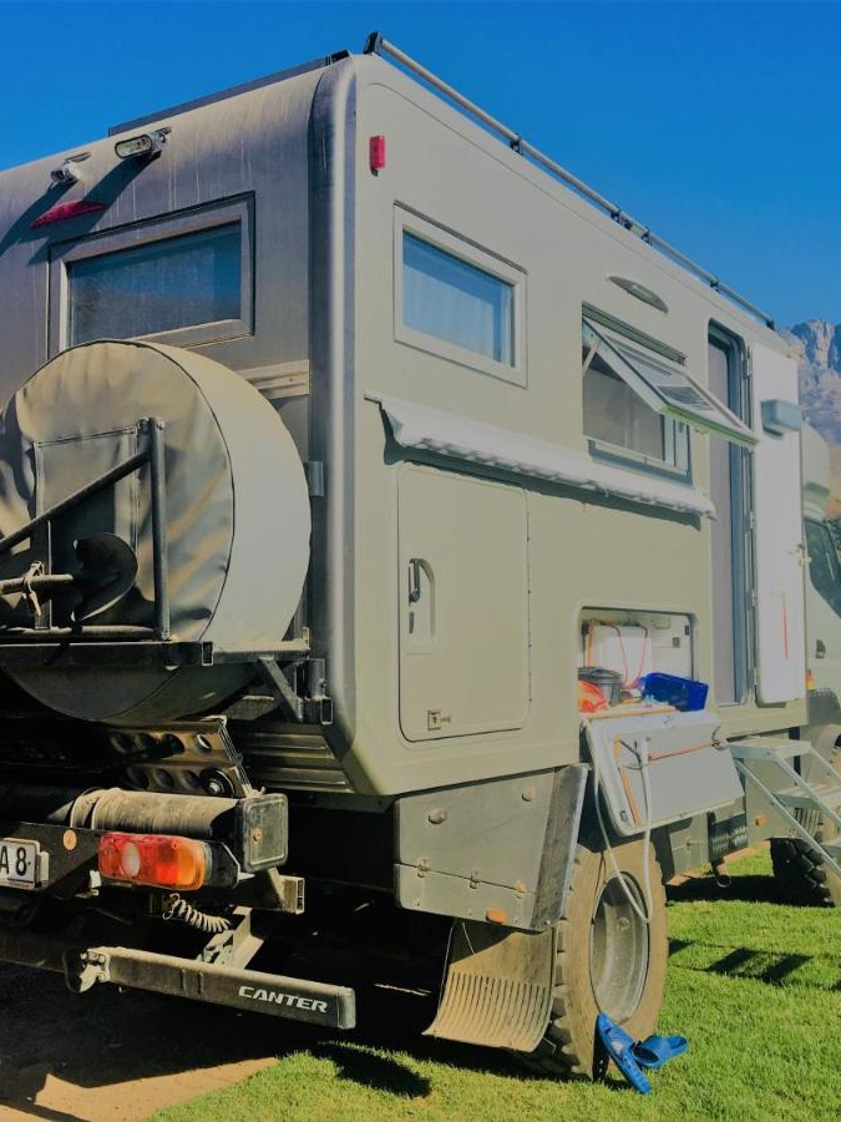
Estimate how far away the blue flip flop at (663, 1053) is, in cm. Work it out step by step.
Endpoints: (638, 1063), (685, 1038)
True size ≈ 20.7 cm
Apparent size = √((685 - 638)² + (1063 - 1038)²) = 53 px
Focal length ≈ 1220 px
Depth = focal length × true size / apparent size = 1220 × 20.7 / 53 = 476.5 cm
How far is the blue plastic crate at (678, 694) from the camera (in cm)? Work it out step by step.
Endpoints: (639, 684), (707, 700)
True size ≈ 34.2 cm
Apparent size = √((707 - 639)² + (700 - 684)²) = 70 px
Depth = focal length × true size / apparent size = 1220 × 34.2 / 70 = 596.1 cm
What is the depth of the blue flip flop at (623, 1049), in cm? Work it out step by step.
Endpoints: (596, 1017), (651, 1088)
True size ≈ 33.6 cm
Apparent size = √((651 - 596)² + (1088 - 1017)²) = 90 px
Depth = focal length × true size / apparent size = 1220 × 33.6 / 90 = 455.5 cm
